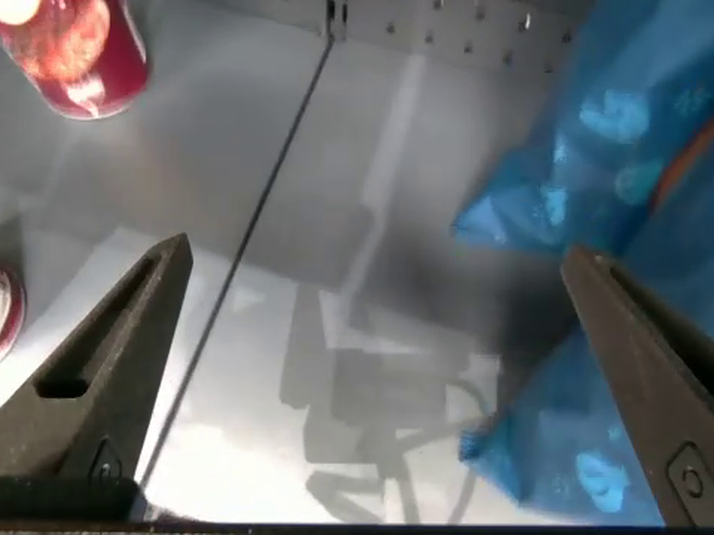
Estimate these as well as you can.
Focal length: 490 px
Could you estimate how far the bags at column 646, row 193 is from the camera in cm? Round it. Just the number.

19

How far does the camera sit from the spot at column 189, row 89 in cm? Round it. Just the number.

30

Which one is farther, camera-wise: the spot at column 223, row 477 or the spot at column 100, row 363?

spot at column 223, row 477

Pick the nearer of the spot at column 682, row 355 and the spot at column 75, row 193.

spot at column 682, row 355

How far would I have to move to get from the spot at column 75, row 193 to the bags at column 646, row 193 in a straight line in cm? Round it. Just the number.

28

